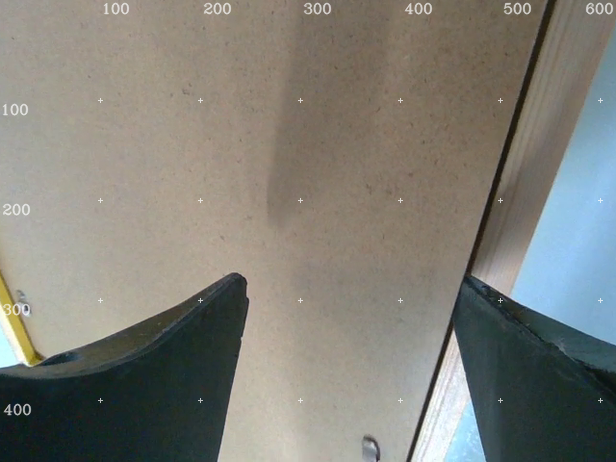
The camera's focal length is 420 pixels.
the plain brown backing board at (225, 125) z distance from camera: 6.5in
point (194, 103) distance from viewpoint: 6.6in
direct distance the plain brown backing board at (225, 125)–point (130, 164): 2.6in
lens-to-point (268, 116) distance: 6.0in
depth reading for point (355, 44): 5.0in
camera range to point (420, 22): 4.5in
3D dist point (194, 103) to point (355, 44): 2.9in
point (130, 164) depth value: 8.0in
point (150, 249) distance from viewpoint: 8.9in
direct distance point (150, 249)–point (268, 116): 4.4in
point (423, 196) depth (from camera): 5.3in
